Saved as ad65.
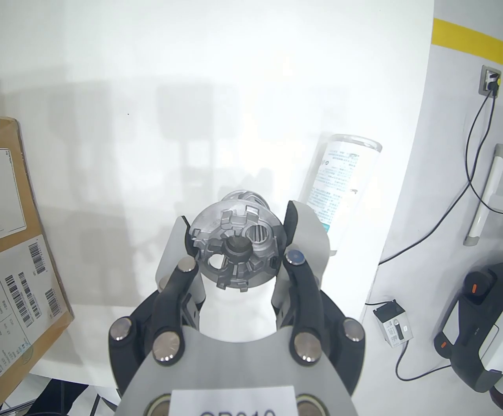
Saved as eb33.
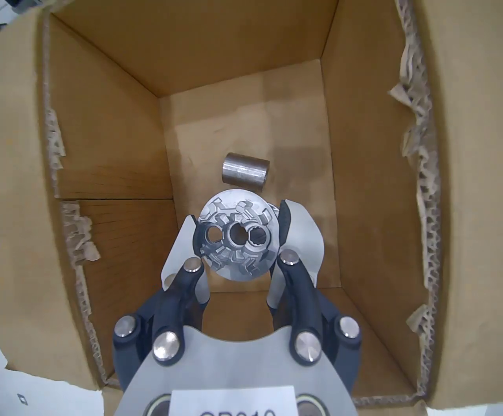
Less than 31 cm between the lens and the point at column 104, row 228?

yes

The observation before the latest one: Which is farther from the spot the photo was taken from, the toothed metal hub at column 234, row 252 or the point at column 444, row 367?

point at column 444, row 367

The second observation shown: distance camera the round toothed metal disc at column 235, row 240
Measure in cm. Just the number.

12.2

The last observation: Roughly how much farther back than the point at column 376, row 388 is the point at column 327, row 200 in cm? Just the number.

12.3

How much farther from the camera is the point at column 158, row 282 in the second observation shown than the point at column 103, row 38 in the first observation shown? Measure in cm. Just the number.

8.1

